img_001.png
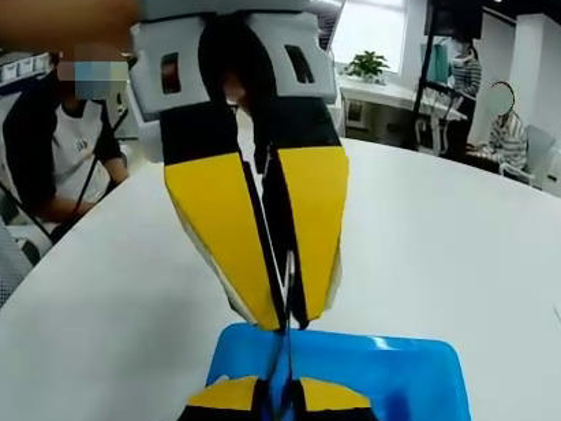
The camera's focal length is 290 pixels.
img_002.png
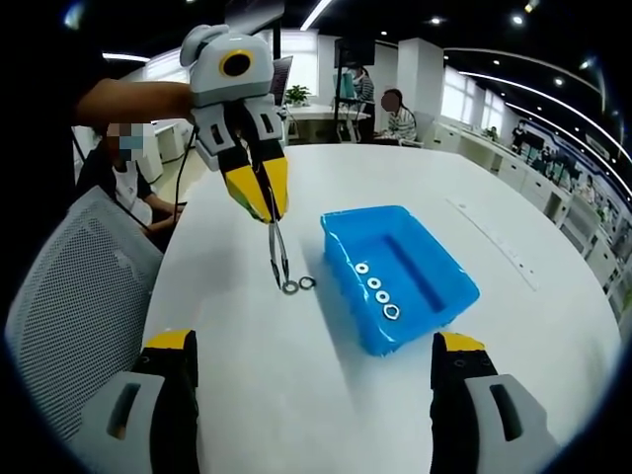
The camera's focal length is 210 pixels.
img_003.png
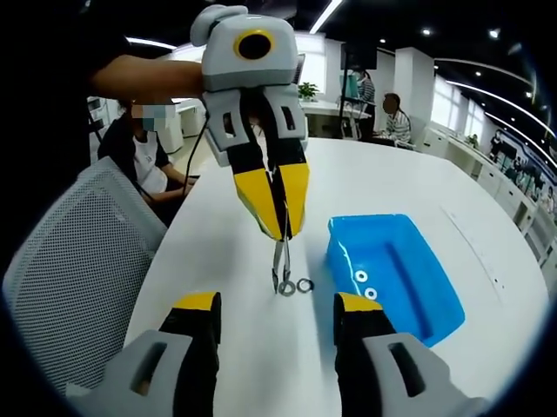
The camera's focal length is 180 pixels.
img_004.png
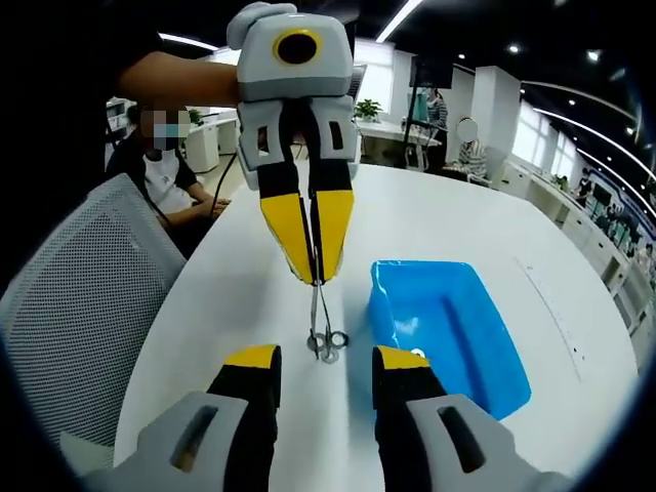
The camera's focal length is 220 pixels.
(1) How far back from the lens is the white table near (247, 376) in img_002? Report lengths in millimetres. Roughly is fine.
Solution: 149 millimetres
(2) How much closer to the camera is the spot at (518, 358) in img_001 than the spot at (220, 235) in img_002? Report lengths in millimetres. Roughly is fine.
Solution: 140 millimetres
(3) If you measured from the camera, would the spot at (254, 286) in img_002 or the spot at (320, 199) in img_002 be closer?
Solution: The spot at (254, 286) in img_002
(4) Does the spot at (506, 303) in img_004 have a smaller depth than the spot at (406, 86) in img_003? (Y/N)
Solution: Y
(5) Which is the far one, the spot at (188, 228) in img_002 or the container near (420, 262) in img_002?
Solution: The spot at (188, 228) in img_002
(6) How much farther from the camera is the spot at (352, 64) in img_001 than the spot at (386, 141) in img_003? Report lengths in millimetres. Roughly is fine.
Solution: 1028 millimetres
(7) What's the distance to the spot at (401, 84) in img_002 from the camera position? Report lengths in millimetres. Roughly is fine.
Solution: 2944 millimetres
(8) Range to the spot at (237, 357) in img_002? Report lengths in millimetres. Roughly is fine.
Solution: 162 millimetres
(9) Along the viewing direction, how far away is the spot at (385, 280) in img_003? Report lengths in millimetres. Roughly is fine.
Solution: 191 millimetres
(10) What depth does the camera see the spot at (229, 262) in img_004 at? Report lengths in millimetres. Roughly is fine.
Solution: 263 millimetres
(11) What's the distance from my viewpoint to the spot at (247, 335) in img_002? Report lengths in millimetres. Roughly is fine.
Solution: 182 millimetres
